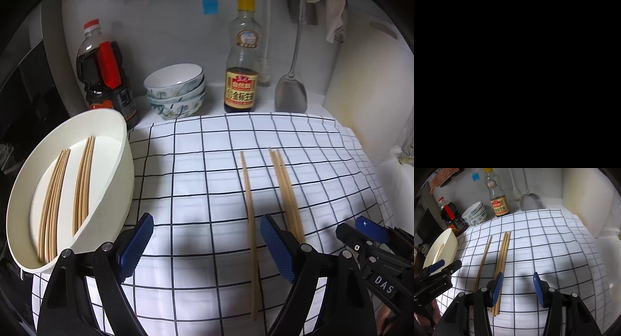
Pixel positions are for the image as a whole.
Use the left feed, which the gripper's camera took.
- Let me know the depth of the dark soy sauce bottle at [104, 74]. Use centimeters.
- About 20.4 cm.
- Estimate depth: the white oval tray at [121, 165]. Use centimeters.
- About 14.6 cm.
- how far apart the yellow-capped sauce bottle at [242, 64] and the single wooden chopstick at [250, 222]
Use centimeters.
- About 26.8 cm.
- depth of the spot at [138, 126]
Use centimeters.
- About 30.2 cm.
